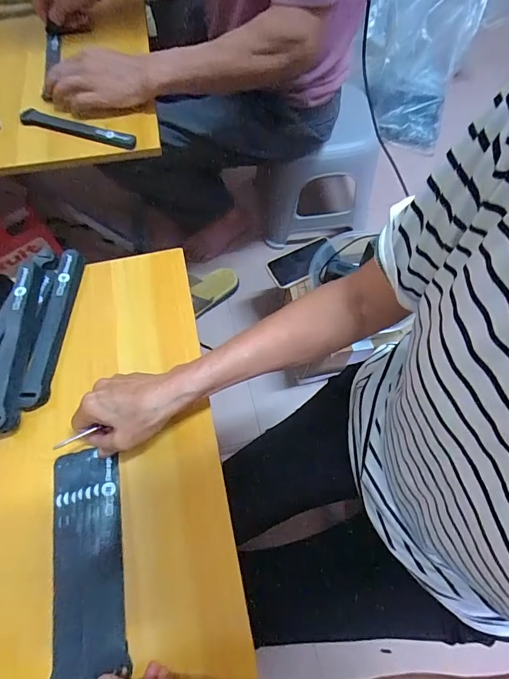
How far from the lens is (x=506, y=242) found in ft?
0.69

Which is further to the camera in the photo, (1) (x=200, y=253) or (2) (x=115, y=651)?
(1) (x=200, y=253)

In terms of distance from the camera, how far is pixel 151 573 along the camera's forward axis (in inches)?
14.47

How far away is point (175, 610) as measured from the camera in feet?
1.17

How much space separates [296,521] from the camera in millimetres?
499

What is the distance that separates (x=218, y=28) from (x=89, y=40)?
1.330 feet

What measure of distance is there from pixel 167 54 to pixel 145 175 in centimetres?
31.2

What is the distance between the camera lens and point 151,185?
878mm

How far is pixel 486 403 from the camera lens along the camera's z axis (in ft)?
0.74

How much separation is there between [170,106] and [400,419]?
627 mm

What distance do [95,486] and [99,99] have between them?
563 millimetres

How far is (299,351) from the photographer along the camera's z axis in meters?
0.37

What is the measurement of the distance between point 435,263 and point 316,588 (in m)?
0.40

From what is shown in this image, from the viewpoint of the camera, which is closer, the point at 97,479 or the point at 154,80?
the point at 97,479

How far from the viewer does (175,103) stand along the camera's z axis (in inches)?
25.13

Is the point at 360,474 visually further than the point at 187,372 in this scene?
Yes

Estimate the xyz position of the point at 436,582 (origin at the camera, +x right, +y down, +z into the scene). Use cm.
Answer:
(17.7, 23.7, 37.0)

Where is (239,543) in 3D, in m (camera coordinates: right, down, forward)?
(-0.019, 0.255, 0.474)

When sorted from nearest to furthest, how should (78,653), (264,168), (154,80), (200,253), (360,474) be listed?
1. (78,653)
2. (360,474)
3. (154,80)
4. (264,168)
5. (200,253)

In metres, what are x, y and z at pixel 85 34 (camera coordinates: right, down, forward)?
(-0.316, -0.571, 0.710)

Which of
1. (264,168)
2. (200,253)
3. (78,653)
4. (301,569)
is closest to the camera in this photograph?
(78,653)

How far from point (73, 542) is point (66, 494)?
0.04 metres

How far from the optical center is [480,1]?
47.12 inches
